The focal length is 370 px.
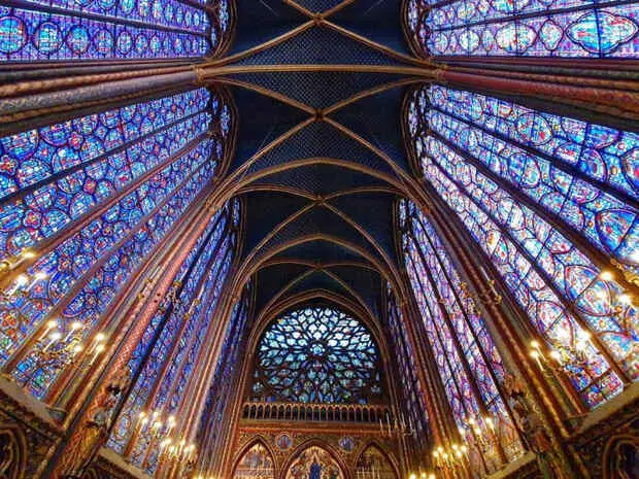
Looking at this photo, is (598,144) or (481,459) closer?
(598,144)

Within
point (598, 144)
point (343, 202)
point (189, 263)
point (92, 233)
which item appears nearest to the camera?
point (598, 144)

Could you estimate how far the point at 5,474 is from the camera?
6762 mm

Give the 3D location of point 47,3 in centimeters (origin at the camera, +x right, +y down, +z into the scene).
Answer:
(-582, -506, 783)

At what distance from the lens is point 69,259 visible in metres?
8.63

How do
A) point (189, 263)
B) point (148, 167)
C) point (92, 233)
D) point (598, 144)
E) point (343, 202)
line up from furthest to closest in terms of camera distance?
1. point (343, 202)
2. point (189, 263)
3. point (148, 167)
4. point (92, 233)
5. point (598, 144)

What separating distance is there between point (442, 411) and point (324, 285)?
1290cm

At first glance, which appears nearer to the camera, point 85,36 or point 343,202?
point 85,36

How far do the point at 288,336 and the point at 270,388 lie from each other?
3761 mm

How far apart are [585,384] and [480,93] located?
26.2ft

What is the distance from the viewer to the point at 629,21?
269 inches

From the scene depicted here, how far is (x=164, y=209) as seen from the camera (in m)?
12.4

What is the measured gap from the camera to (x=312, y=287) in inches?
993

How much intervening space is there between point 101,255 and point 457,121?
12.1 metres

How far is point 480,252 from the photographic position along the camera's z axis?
11312mm

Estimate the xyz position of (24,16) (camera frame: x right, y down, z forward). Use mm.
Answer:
(-5901, -4449, 7301)

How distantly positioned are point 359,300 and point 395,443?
335 inches

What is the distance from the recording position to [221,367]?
1819cm

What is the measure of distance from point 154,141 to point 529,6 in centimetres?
1131

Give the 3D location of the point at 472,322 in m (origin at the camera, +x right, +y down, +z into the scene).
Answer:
(4.92, 2.68, 11.73)

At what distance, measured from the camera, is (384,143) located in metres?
17.5

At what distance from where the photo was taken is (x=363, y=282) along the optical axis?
24297 mm

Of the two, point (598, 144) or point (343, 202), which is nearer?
point (598, 144)
